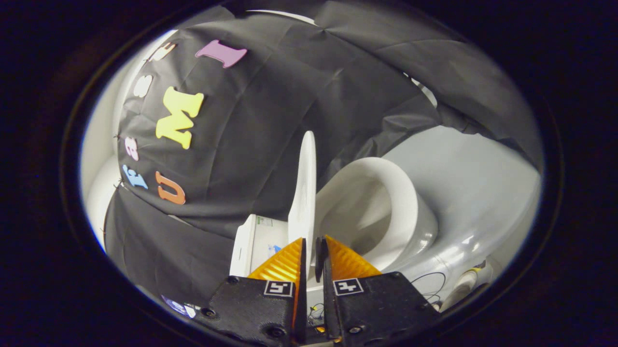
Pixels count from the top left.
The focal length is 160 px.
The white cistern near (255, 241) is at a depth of 49 cm.
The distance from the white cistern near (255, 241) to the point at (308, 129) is 75 cm.
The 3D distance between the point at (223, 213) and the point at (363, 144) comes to 132 cm.
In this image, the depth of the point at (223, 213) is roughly 117 cm.
